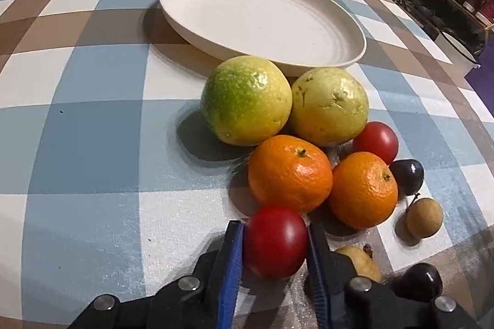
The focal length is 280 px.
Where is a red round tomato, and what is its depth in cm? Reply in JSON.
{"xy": [276, 241], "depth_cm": 10.8}
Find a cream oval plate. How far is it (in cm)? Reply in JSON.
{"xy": [260, 16], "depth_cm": 25.7}
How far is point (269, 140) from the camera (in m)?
0.136
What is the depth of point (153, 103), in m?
0.162
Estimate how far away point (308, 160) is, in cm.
13.0
